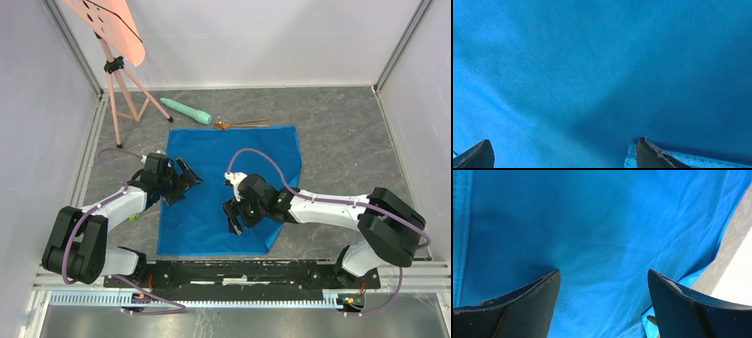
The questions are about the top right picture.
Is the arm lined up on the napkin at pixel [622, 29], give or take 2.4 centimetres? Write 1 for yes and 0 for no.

0

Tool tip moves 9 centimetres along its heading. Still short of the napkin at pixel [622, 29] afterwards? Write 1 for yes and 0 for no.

0

